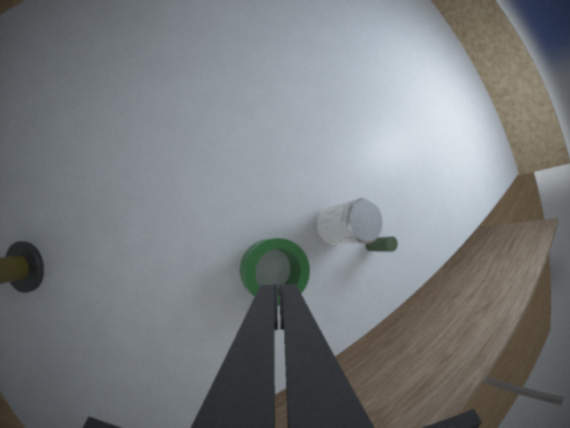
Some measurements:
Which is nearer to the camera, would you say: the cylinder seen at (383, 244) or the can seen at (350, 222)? The nearer one is the can.
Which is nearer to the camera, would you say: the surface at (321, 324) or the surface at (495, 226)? The nearer one is the surface at (321, 324).
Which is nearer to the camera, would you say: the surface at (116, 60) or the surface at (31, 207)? The nearer one is the surface at (31, 207).
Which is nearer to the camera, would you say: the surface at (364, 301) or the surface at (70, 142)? The nearer one is the surface at (70, 142).
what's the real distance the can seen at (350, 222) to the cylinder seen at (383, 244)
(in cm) About 12.7 cm, straight-line.
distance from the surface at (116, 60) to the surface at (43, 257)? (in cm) Looks like 39.9 cm.
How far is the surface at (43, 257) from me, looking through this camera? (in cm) Roughly 31.6 cm.
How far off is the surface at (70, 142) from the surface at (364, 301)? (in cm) 65.5 cm
